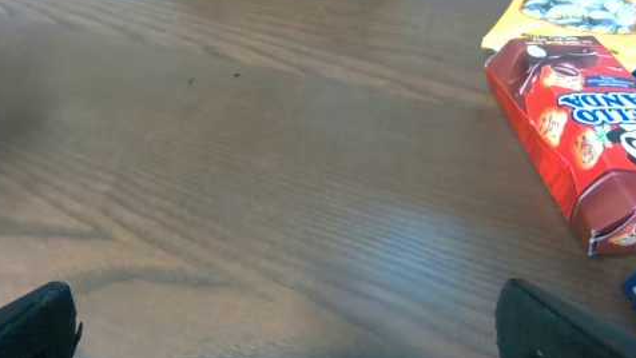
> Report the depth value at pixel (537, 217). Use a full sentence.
From where the picture was taken, pixel (537, 217) is about 0.261 m away.
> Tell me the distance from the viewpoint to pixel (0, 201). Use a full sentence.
The range from the camera to pixel (0, 201) is 0.272 m.
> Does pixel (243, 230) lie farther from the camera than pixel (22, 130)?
no
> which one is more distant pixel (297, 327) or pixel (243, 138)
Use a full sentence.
Out of pixel (297, 327) and pixel (243, 138), the one further from the camera is pixel (243, 138).
